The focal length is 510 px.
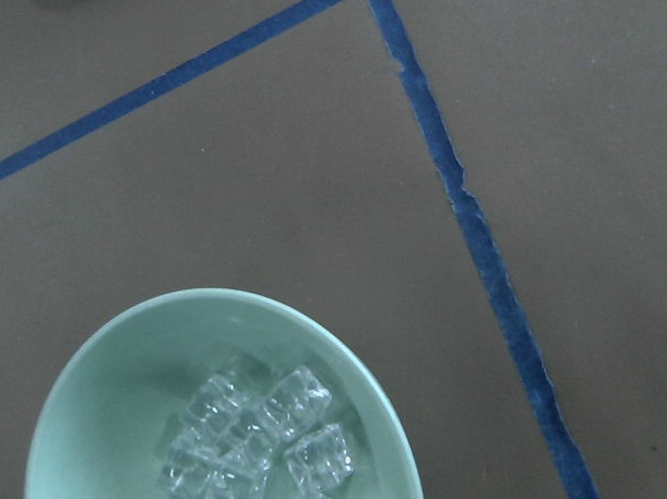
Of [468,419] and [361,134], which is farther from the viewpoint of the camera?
[361,134]

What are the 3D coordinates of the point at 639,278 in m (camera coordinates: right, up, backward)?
(0.109, -0.010, -0.183)

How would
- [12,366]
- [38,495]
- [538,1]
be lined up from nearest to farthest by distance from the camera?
1. [38,495]
2. [538,1]
3. [12,366]

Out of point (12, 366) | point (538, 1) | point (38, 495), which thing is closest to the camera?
point (38, 495)

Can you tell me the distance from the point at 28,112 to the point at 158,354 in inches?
6.47

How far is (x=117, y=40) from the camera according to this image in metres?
0.258

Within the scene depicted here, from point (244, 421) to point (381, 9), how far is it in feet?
0.601

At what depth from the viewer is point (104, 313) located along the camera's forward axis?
242mm

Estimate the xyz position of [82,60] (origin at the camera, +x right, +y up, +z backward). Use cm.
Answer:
(-12.9, 9.8, -26.2)

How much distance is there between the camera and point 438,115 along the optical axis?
0.684 feet

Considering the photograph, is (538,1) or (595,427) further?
(538,1)

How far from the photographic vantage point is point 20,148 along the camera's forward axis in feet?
0.878

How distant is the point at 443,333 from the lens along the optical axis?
19.9 centimetres

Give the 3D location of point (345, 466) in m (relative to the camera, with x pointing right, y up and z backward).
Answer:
(0.005, -0.084, -0.198)

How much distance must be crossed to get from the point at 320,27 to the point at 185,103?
72 millimetres

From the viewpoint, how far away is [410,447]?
197mm

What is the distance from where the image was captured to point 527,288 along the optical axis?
7.58 inches

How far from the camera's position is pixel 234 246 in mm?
227

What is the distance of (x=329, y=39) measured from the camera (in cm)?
22.5

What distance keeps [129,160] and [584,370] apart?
8.54 inches

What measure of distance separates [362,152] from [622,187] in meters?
0.099

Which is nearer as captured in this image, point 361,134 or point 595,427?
point 595,427

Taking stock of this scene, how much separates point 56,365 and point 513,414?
0.682 ft
